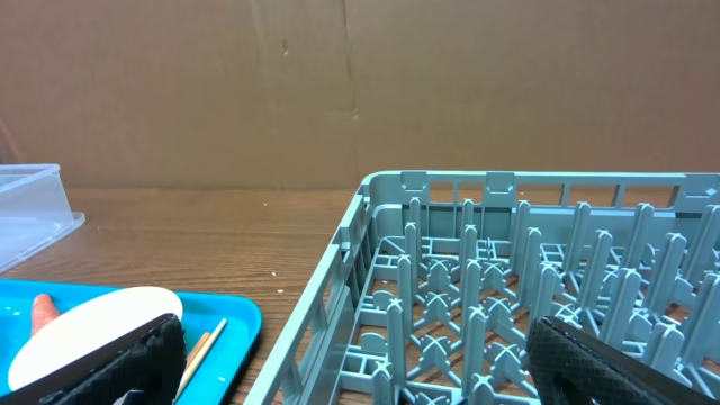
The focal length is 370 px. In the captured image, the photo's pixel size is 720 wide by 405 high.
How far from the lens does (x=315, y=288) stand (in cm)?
25.1

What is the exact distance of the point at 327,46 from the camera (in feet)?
1.824

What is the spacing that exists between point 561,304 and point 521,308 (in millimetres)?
41

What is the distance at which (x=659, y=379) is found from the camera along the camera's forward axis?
61 millimetres

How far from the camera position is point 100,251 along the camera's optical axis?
1.716 feet

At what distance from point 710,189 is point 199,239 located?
1.995 ft

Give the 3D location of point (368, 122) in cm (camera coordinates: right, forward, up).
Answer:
(1.9, 59.4, 12.8)

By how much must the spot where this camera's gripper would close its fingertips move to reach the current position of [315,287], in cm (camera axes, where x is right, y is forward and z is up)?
(-2.8, 15.8, -2.5)

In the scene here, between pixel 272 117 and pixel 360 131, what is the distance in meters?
0.154

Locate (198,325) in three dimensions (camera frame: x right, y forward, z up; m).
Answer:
(-0.160, 0.366, -0.126)

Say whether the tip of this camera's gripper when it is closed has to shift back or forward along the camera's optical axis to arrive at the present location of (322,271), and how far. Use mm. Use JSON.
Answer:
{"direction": "forward", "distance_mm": 174}

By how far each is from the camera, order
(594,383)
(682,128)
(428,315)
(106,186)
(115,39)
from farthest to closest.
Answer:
(106,186)
(115,39)
(682,128)
(428,315)
(594,383)

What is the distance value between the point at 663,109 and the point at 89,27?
0.911 metres

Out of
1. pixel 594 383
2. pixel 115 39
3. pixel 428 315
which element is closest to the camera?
pixel 594 383

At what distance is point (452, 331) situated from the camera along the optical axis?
0.325 metres

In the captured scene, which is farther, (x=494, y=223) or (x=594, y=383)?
(x=494, y=223)

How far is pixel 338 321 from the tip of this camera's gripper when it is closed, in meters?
0.195

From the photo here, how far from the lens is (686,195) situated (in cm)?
36.1

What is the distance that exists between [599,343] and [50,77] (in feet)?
2.996

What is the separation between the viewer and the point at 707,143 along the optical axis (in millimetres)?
510

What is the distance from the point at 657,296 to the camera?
12.10 inches

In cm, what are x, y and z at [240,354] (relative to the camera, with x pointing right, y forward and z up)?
(-10.1, 31.5, -13.4)

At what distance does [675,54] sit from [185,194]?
0.805 metres

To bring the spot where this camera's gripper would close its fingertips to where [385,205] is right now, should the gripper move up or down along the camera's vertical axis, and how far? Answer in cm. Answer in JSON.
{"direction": "up", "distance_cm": 2.9}

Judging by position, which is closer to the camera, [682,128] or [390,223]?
[390,223]

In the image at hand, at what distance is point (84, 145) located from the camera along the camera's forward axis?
737 mm
